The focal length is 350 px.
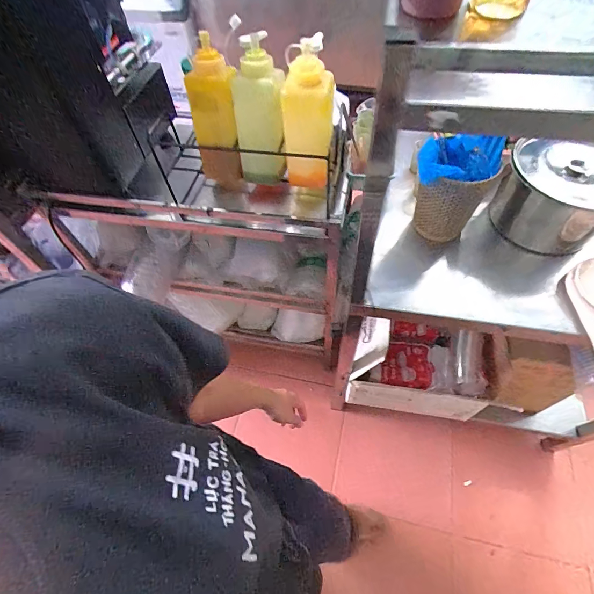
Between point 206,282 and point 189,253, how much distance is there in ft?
0.347

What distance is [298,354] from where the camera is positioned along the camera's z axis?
136.1 centimetres

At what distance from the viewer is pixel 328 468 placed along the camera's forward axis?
127.6 cm

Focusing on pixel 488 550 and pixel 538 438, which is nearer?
pixel 488 550

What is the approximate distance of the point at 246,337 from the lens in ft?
4.505

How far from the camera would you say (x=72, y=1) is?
2.064ft

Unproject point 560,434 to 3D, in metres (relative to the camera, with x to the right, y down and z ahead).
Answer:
(0.849, 0.443, 1.124)

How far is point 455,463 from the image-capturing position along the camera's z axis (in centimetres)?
123.1

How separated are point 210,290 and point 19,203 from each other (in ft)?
1.695

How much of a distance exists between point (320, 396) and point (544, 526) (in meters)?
0.838

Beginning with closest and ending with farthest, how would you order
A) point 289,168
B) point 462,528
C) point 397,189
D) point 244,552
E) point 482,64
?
1. point 244,552
2. point 482,64
3. point 289,168
4. point 397,189
5. point 462,528

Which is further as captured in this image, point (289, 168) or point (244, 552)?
point (289, 168)

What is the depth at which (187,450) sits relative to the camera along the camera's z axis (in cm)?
19.9

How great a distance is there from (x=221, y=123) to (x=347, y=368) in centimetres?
76.7

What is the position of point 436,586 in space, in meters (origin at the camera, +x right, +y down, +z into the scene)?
(0.427, 0.885, 1.067)

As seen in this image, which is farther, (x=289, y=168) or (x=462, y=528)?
(x=462, y=528)

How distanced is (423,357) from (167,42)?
1.970 m

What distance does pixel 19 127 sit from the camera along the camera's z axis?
766 mm

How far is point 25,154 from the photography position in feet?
2.642

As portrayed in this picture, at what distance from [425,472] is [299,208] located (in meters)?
1.006

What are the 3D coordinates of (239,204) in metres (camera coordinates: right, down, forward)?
(-0.155, -0.251, 0.946)

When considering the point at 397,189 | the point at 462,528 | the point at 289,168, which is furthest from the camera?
the point at 462,528

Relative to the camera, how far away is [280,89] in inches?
22.37
